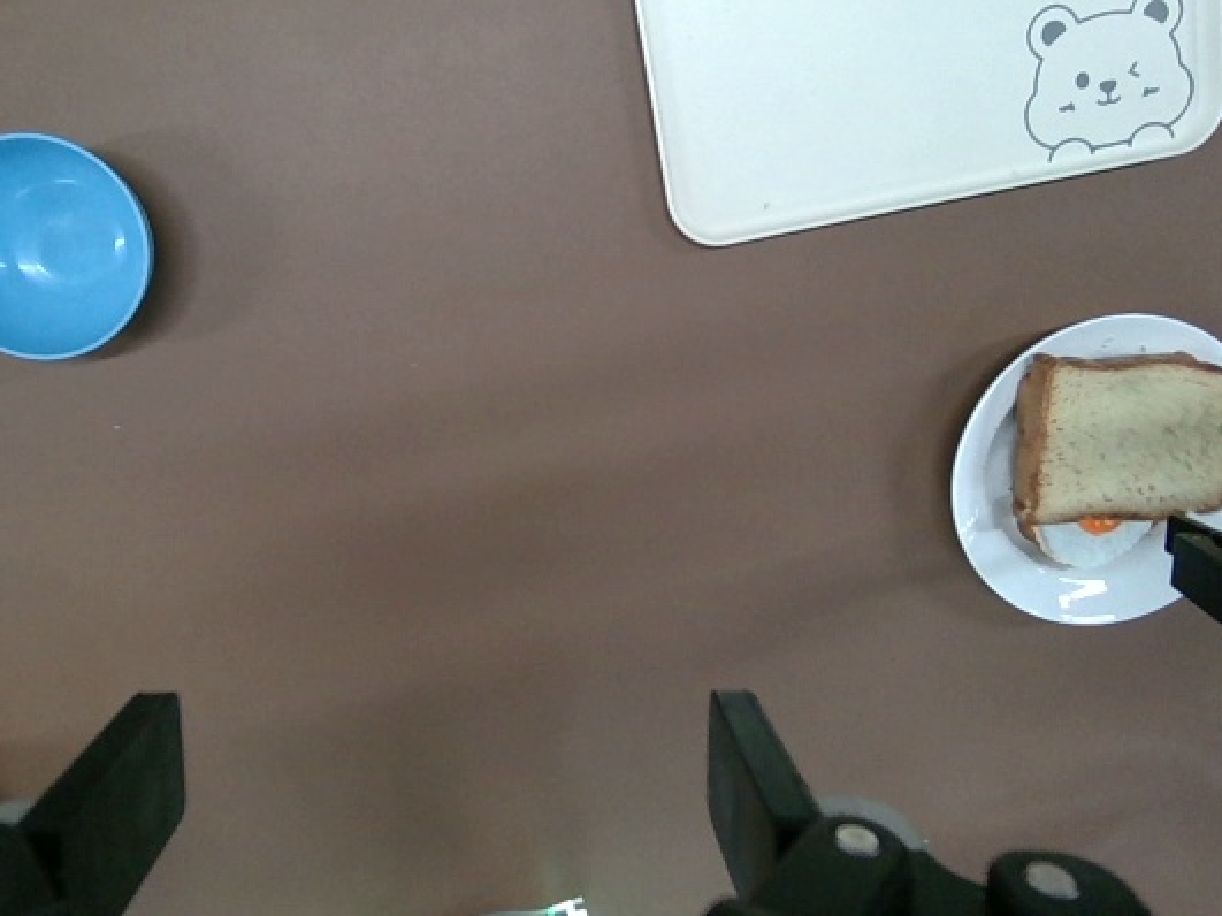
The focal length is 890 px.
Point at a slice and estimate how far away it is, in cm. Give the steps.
Position in the image: (1124, 438)
Opposite edges: (1123, 357), (1123, 521)
Size in pixels = 521 − 357 = 164 px
True size ≈ 10.7 cm
Depth = focal length × true size / size in pixels = 890 × 10.7 / 164 = 58.1 cm
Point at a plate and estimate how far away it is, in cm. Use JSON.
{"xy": [993, 525], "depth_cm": 62.6}
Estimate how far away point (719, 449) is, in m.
0.623
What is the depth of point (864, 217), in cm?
59.5
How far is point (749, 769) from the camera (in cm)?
12.3
